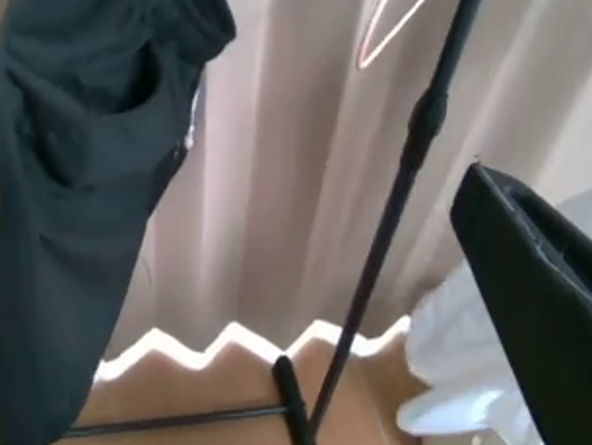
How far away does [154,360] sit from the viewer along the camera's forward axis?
1.388 metres

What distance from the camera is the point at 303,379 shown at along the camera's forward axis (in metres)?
1.429

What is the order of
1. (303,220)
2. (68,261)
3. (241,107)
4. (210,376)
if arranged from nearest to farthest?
(68,261), (241,107), (303,220), (210,376)

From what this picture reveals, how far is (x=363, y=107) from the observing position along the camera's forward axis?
1037mm

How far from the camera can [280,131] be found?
105.4 cm

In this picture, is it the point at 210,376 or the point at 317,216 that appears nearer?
the point at 317,216

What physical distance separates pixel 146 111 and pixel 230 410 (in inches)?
38.75

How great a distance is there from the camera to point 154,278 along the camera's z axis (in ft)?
4.078

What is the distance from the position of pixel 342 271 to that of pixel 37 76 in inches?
41.44

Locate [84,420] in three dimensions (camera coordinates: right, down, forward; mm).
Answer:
(-429, 405, 1251)

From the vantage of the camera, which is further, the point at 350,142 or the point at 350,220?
the point at 350,220

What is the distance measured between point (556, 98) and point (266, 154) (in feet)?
1.548

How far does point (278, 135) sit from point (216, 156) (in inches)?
4.67

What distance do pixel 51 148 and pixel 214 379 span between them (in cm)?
102.9

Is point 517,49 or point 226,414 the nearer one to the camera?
point 517,49

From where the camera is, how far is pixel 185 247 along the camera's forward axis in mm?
1157

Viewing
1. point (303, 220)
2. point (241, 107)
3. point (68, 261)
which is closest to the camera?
point (68, 261)

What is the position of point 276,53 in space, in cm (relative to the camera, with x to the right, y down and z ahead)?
(-3.1, -24.8, 94.7)

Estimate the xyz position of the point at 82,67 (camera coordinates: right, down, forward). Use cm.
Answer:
(-15.0, -11.0, 43.2)

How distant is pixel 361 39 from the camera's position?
35.97 inches

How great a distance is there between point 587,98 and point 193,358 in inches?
35.47

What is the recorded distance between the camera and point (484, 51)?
1.015 meters

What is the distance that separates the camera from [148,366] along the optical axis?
1.373 m
